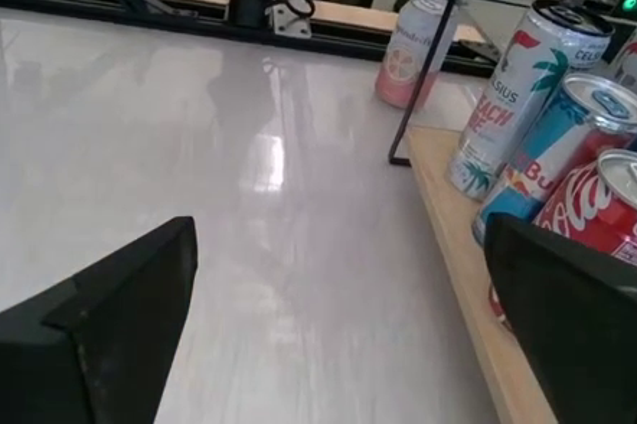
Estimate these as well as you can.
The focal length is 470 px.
To move the red Coca-Cola can @ (626, 206) away from the middle of the image, do I slide it left or right?
right
Which side, left or right, should the arm veer to deliberately nudge the red Coca-Cola can @ (626, 206)?
right
Say the pink lemonade can @ (421, 12) is blown leftward. Does it drift toward the middle or the edge of the image?
the middle
Suppose the lens is sharp at the distance of the pink lemonade can @ (421, 12). Is the red Coca-Cola can @ (626, 206) blurry from being behind the focus or in front of the focus?
in front of the focus
Does the pink lemonade can @ (421, 12) appear somewhere other than right of the photo's centre?
no
